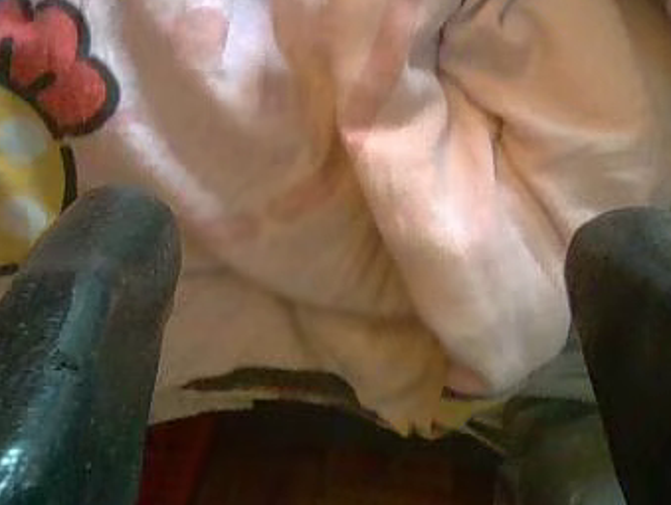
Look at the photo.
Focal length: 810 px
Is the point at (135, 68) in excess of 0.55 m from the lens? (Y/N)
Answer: N
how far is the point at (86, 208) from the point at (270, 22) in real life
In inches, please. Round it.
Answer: about 6 in
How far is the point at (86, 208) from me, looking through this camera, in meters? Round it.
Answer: about 0.09 m
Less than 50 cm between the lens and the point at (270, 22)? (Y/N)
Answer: Y
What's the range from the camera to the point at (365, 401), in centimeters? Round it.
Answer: about 29 cm
